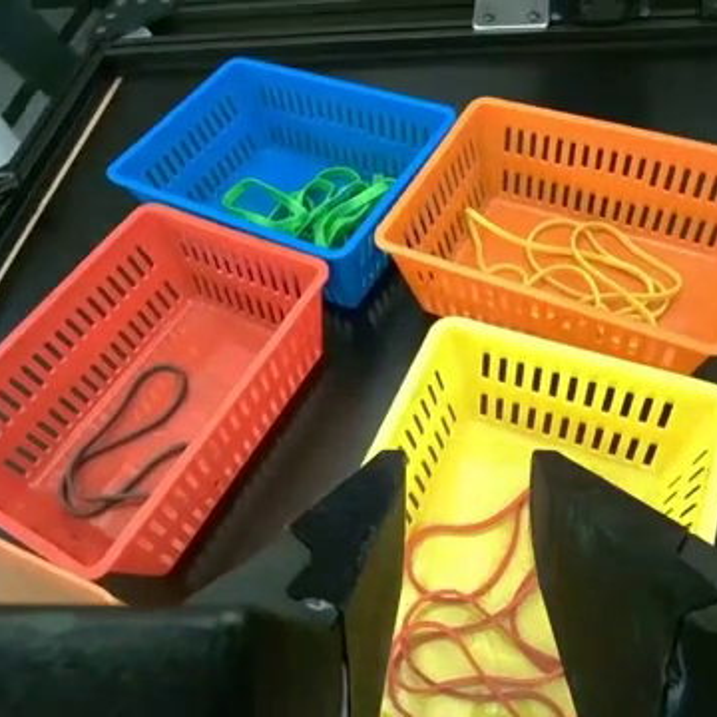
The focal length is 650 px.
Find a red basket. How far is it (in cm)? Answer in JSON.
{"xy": [190, 297], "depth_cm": 34.6}
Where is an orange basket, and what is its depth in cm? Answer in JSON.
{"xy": [534, 166], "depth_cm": 33.8}
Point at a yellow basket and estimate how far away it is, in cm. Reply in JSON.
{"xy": [508, 395], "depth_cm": 26.7}
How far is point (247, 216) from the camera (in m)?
0.37
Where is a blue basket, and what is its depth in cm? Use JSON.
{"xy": [273, 122], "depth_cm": 39.4}
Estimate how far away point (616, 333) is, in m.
0.25
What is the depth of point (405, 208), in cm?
29.4
